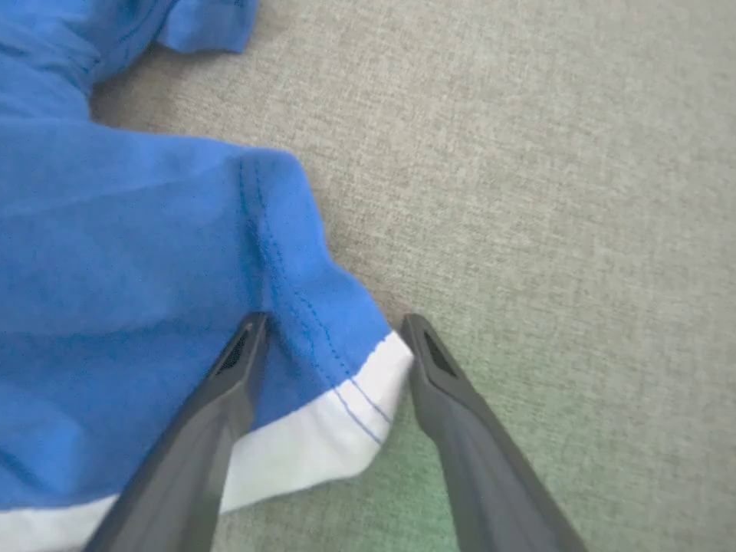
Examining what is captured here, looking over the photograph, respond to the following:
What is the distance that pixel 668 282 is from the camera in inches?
4.91

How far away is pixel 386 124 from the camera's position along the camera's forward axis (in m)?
0.119

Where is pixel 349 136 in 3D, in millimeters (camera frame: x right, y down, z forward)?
(-6, -43, 116)

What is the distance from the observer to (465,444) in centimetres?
7.2

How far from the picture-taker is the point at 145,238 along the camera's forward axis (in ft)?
0.253

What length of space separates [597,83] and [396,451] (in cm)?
14.5

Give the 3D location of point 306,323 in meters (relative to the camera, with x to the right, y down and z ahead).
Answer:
(-0.015, 0.012, 0.090)

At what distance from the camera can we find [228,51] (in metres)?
0.116

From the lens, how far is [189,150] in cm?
8.4

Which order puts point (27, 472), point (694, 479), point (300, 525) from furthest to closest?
1. point (694, 479)
2. point (300, 525)
3. point (27, 472)

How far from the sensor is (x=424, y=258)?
0.110m

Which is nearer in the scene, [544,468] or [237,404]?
[237,404]

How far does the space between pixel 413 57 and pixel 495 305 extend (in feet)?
0.284

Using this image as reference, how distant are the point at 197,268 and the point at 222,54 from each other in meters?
0.076

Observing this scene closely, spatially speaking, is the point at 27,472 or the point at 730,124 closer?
the point at 27,472

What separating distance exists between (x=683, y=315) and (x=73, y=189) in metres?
0.167

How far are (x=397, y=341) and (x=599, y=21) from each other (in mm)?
158

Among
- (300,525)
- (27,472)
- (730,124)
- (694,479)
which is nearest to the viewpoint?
(27,472)

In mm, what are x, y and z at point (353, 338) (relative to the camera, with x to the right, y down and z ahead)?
(-4, 15, 88)

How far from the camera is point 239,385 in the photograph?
7.8 cm

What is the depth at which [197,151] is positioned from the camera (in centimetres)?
8.5

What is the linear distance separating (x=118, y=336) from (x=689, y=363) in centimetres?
15.7
